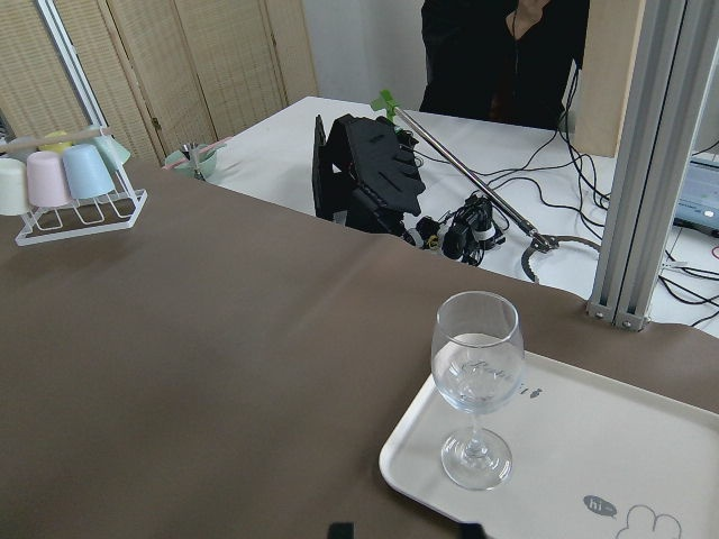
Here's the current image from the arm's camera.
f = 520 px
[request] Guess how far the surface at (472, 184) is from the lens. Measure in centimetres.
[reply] about 116.2 centimetres
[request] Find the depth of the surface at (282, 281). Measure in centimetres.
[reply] about 80.2 centimetres
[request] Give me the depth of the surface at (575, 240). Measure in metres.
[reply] about 0.945 metres
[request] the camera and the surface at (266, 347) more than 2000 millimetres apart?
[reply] no
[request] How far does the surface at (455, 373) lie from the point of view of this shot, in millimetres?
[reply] about 414 millimetres
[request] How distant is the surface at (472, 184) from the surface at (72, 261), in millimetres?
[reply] about 820 millimetres
